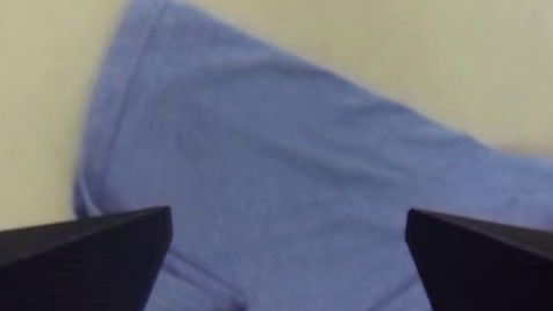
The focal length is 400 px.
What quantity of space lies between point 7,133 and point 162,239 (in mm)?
151

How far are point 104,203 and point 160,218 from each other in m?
0.127

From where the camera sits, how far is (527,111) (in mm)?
386

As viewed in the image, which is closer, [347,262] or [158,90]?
[158,90]

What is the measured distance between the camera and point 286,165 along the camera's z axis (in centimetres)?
25.3

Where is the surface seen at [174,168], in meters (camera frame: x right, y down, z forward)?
(-0.059, 0.008, 0.227)

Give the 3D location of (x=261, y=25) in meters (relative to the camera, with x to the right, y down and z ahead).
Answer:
(-0.010, -0.086, 0.255)

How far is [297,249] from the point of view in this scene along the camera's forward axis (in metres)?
0.258

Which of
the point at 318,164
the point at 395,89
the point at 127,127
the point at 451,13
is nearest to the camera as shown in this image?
the point at 127,127

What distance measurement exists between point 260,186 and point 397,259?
0.128m

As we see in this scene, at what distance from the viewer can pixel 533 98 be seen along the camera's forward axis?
394 millimetres

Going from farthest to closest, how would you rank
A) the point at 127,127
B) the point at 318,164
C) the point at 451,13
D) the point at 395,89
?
the point at 451,13 > the point at 395,89 > the point at 318,164 > the point at 127,127

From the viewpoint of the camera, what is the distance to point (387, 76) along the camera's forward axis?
297mm

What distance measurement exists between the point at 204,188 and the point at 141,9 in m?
0.114

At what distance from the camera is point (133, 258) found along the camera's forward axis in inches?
3.38

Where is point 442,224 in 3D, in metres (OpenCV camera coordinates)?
(0.039, 0.017, 0.089)

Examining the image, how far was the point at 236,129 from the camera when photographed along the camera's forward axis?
0.793ft

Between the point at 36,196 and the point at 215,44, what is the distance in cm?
14.1

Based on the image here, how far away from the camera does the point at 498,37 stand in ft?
1.215

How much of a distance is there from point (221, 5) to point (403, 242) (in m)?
0.218

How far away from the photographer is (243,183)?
243 millimetres

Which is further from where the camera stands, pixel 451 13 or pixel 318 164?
pixel 451 13

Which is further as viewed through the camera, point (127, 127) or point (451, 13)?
point (451, 13)
